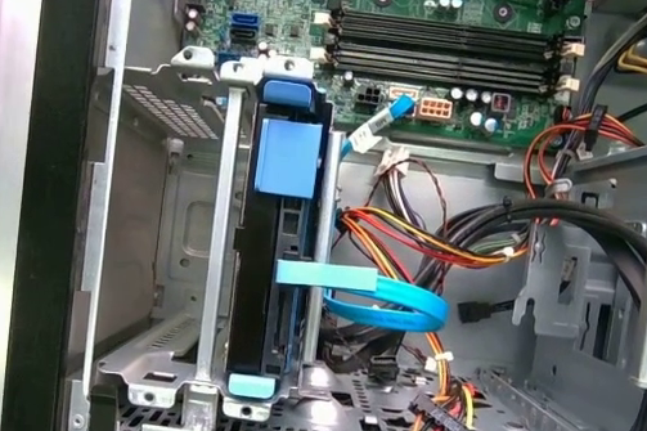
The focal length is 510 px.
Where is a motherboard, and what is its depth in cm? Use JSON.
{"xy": [395, 18], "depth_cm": 31.1}
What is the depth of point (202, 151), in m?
0.336
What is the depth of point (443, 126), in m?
0.320
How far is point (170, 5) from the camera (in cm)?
29.2
